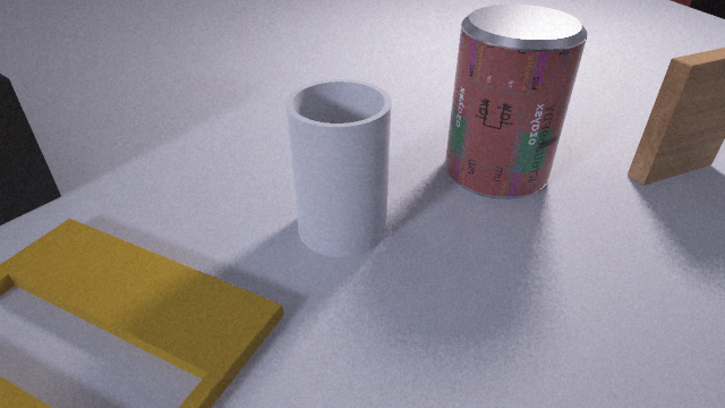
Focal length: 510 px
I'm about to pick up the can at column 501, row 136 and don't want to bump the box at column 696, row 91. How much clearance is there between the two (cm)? 5.8
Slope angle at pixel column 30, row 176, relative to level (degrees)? 90
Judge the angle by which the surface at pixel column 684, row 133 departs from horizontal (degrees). 90
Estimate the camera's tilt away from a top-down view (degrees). 52
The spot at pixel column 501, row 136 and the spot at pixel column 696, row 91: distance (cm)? 12.8
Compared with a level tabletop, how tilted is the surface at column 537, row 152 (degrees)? 90
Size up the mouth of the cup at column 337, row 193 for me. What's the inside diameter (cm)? 4.9
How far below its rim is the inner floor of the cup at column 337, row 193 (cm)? 8.2
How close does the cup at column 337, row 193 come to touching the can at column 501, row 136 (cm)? 6.2
